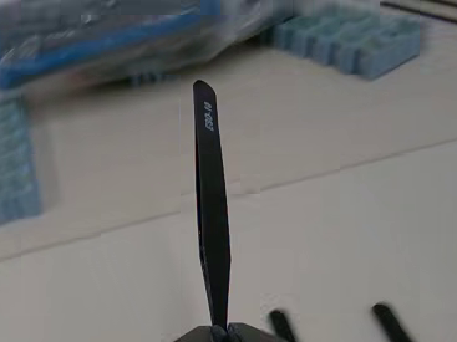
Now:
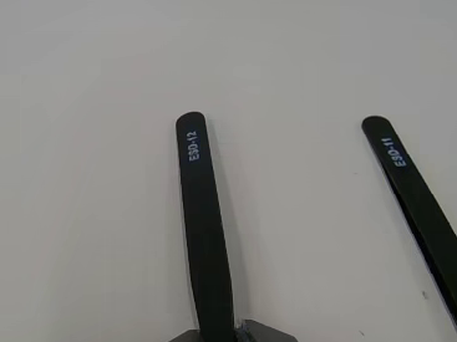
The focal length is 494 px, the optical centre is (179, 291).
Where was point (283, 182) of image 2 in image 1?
out of view
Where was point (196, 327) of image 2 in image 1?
on the gripper
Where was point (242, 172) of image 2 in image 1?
out of view
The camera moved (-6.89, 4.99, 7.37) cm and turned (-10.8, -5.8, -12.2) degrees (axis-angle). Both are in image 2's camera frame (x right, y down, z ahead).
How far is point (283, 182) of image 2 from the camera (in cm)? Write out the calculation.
Same point in image 1: out of view, so can't triangulate
Depth by eye ≈ 13.6 cm
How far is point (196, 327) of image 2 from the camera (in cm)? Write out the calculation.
Same point in image 1: it moves with the camera, so can't triangulate
Depth by eye ≈ 10.8 cm
